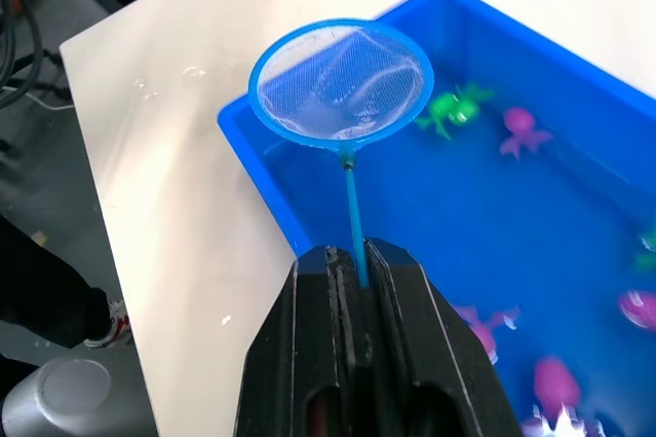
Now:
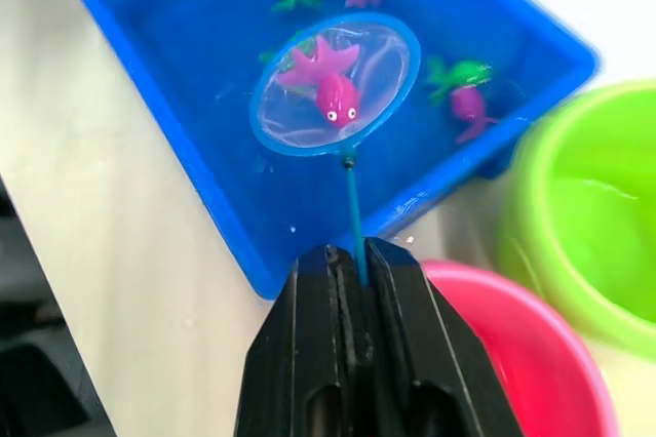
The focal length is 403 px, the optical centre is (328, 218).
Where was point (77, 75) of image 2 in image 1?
[210, 213]
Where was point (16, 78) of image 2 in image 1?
[153, 214]
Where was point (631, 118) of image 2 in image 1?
out of view
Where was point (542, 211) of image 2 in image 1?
out of view
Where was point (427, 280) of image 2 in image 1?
on the gripper
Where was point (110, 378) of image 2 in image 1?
out of view
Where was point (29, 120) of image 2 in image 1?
[161, 259]
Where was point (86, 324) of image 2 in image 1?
out of view
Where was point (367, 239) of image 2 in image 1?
on the gripper
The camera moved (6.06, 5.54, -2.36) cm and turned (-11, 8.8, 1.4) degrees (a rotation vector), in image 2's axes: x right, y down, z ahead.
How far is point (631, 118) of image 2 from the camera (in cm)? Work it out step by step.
In image 1: out of view, so can't triangulate
Depth by eye ≈ 16.8 cm
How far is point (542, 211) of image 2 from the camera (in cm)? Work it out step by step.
In image 1: out of view, so can't triangulate
Depth by eye ≈ 14.7 cm
